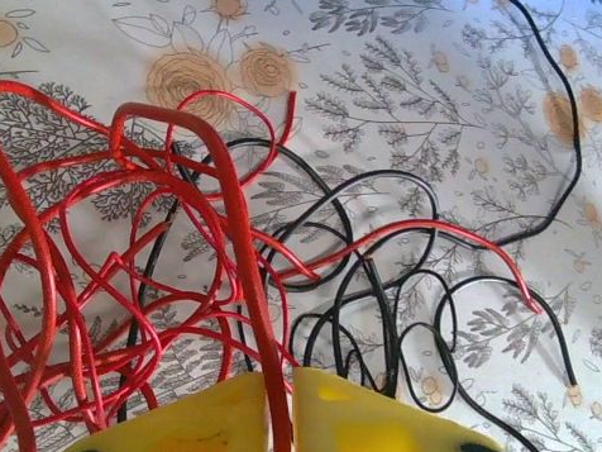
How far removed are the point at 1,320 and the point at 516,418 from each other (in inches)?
9.48

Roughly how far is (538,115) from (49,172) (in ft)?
0.97

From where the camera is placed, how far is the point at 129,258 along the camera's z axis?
185 mm

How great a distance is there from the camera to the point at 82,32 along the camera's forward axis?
0.657 feet

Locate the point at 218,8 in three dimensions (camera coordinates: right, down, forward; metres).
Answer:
(-0.040, -0.106, 0.235)

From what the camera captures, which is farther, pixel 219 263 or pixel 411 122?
pixel 411 122

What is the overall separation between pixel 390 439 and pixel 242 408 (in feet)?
0.07

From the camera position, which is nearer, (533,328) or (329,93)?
(329,93)

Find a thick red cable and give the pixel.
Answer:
(243, 226)

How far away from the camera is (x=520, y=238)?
29.1 cm

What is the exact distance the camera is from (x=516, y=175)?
30.5 cm

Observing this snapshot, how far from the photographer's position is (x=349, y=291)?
230 mm

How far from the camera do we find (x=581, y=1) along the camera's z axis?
1.286 feet

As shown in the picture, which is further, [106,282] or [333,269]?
[333,269]

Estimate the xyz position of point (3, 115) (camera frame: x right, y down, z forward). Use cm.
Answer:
(-11.3, -4.2, 17.8)

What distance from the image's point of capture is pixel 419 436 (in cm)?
7.2

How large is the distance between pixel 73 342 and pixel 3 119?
91 mm

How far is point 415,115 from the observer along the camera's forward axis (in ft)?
0.91
